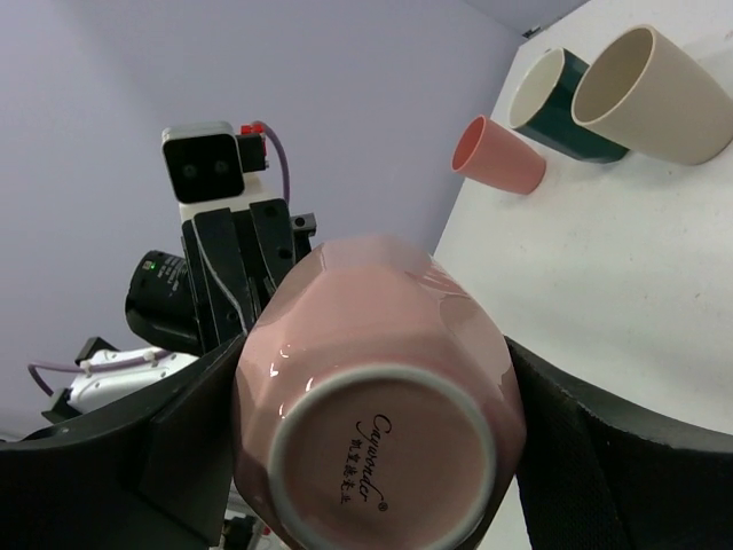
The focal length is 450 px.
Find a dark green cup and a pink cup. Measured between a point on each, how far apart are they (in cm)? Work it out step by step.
Dark green cup: at (541, 115), depth ≈ 41.8 cm
Pink cup: at (493, 157), depth ≈ 55.7 cm
Gap in the image plane ≈ 0.9 cm
Depth gap = 55.7 - 41.8 = 13.9 cm
Straight-line distance = √(gap in the image plane² + depth gap²) = √(0.9² + 13.9²) = 13.9 cm
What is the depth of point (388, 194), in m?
0.859
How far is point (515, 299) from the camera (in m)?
0.542
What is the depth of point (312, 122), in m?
0.807
